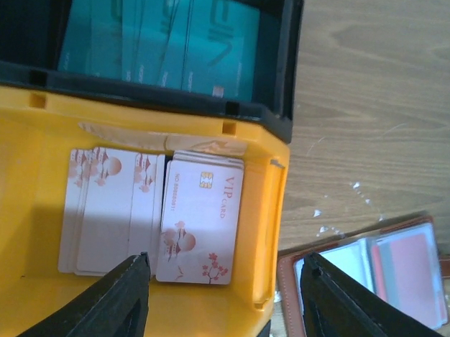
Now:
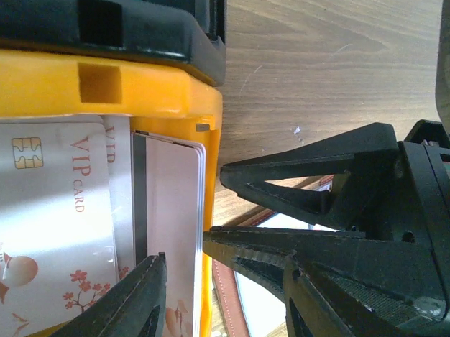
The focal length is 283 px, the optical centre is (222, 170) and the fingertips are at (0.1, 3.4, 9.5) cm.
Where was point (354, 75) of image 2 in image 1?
[412, 146]
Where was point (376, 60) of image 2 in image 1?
[435, 136]
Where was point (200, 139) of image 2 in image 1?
[272, 171]
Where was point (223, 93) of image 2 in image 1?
[292, 151]
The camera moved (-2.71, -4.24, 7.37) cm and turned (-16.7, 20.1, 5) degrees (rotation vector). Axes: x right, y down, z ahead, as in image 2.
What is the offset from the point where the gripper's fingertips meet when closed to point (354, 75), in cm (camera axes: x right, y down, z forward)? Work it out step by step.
In image 1: (412, 146)
Lens distortion: small
With the camera's turn undone = (412, 146) rotated by (16.7, -20.1, -5) degrees = (293, 57)
Parallax in x = 293 - 354 = -61 px
Pixels from centre = 293 - 222 = 71 px
Depth = (focal length * move right - pixels from centre * move ahead) / parallax = (283 * (-2.71) - 71 * 7.37) / (-61) = (-766.93 - 523.27) / (-61) = -1290.2 / (-61) = 21.2 cm
Right of the camera ~ 10.0 cm
Down from the camera ~ -7.2 cm
Offset = (right, down, depth) - fingertips = (10.0, -7.2, 21.2) - (0.1, 3.4, 9.5) = (9.9, -10.6, 11.7) cm
If I closed now, would that point be between the fingertips? no
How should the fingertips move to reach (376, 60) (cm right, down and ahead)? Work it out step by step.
In image 1: (435, 136)
Lens distortion: small
With the camera's turn undone = (435, 136) rotated by (16.7, -20.1, -5) degrees = (311, 47)
Parallax in x = 311 - 376 = -65 px
Pixels from centre = 311 - 222 = 89 px
Depth = (focal length * move right - pixels from centre * move ahead) / parallax = (283 * (-2.71) - 89 * 7.37) / (-65) = (-766.93 - 655.93) / (-65) = -1422.86 / (-65) = 21.9 cm
Right of the camera ~ 12.1 cm
Down from the camera ~ -8.6 cm
Offset = (right, down, depth) - fingertips = (12.1, -8.6, 21.9) - (0.1, 3.4, 9.5) = (12.0, -12.0, 12.4) cm
If I closed now, would that point be between the fingertips? no
